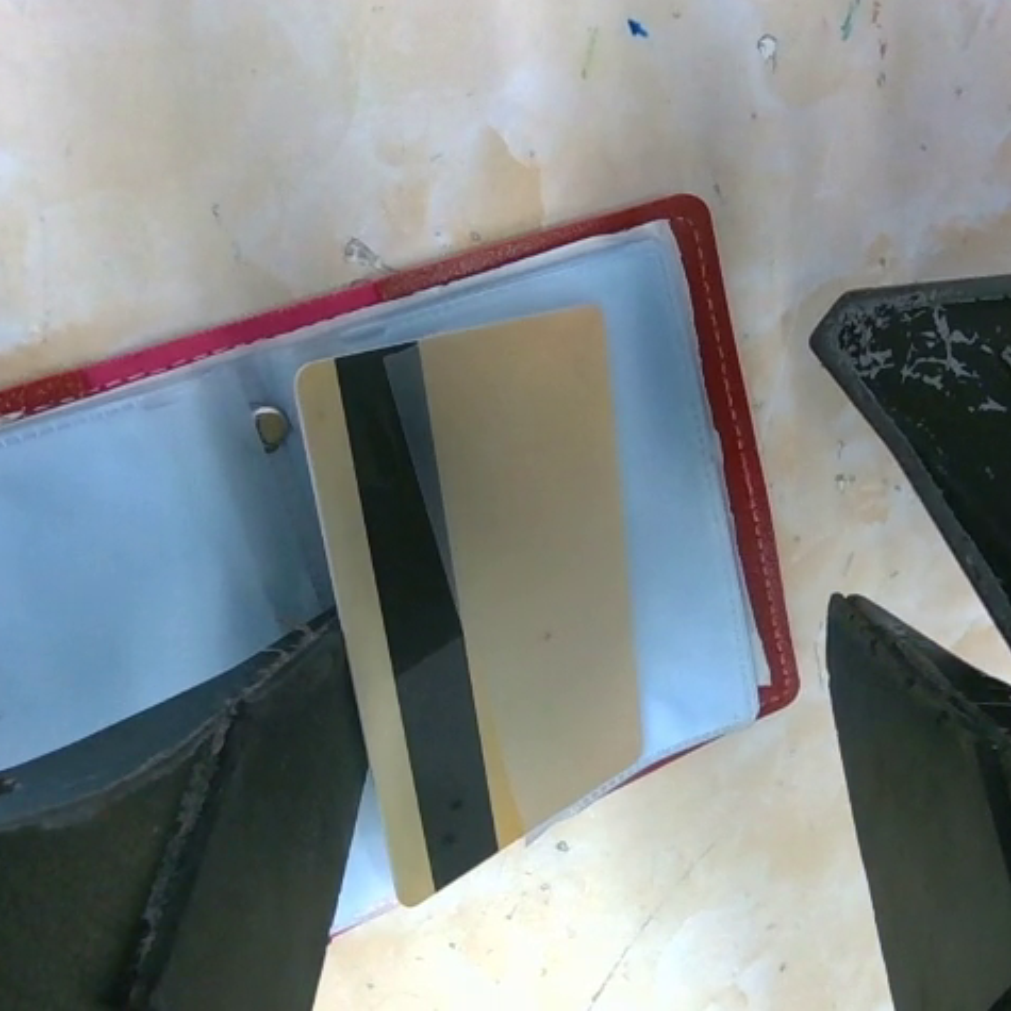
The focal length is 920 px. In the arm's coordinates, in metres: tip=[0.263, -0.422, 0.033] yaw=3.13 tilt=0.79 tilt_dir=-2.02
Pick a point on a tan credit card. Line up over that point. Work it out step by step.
Tan credit card: pixel (522, 545)
Where the gripper would land: (587, 610)
Offset right in the image ≈ -0.012 m
Offset up in the image ≈ 0.013 m
Image right, in the arm's axes = (cos(yaw), sin(yaw)) = (cos(3.13), sin(3.13)) = (-1.000, 0.012)
Image up, in the arm's axes = (-sin(yaw), cos(yaw)) = (-0.012, -1.000)
Move = offset right × image right + offset up × image up = -0.012 × (-1.000, 0.012) + 0.013 × (-0.012, -1.000) = (0.012, -0.013) m
New position = tip + move = (0.263, -0.422) + (0.012, -0.013) = (0.275, -0.435) m
Distance to move = √(0.012² + (-0.013)²) = 0.018 m
Lined up before the move (within 0.02 m)? 0.018 < 0.02, so yes
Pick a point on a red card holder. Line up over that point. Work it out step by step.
Red card holder: pixel (726, 448)
Where the gripper would land: (587, 610)
Offset right in the image ≈ 0.035 m
Offset up in the image ≈ 0.024 m
Image right, in the arm's axes = (cos(yaw), sin(yaw)) = (cos(3.13), sin(3.13)) = (-1.000, 0.012)
Image up, in the arm's axes = (-sin(yaw), cos(yaw)) = (-0.012, -1.000)
Move = offset right × image right + offset up × image up = 0.035 × (-1.000, 0.012) + 0.024 × (-0.012, -1.000) = (-0.035, -0.024) m
New position = tip + move = (0.263, -0.422) + (-0.035, -0.024) = (0.228, -0.446) m
Distance to move = √((-0.035)² + (-0.024)²) = 0.042 m
Lined up before the move (within 0.02 m)? 0.042 ≥ 0.02, so no
